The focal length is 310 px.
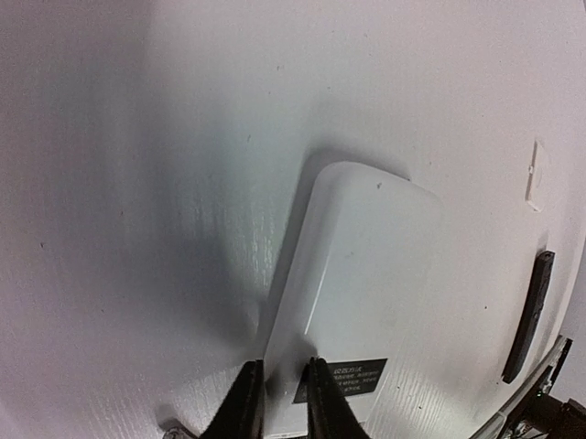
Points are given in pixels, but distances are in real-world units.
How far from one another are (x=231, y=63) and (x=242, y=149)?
1.01 inches

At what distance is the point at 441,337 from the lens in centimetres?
16.0

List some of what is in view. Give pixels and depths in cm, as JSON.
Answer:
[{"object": "black label", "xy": [343, 375], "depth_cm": 9.9}, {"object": "slim black bar", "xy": [530, 315], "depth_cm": 22.6}]

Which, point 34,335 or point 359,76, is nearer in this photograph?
point 34,335

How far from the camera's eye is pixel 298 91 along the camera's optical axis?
9.2 centimetres

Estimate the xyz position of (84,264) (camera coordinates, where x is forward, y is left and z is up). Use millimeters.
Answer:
(74, 55, -14)

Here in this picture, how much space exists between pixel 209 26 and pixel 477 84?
0.138m

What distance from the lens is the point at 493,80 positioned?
0.465 ft

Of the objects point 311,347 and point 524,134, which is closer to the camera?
point 311,347

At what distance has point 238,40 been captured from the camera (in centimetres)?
8.1

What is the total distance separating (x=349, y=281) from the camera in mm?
92

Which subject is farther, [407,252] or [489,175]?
[489,175]

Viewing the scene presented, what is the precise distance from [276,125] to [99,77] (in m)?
0.053

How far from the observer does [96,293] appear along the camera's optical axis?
0.251 ft

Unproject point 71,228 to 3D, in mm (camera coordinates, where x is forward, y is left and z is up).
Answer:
(71, 57, -4)

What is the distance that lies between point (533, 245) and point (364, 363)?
21.7 centimetres

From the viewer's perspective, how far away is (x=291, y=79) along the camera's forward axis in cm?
9.1

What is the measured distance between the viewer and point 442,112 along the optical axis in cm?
12.4
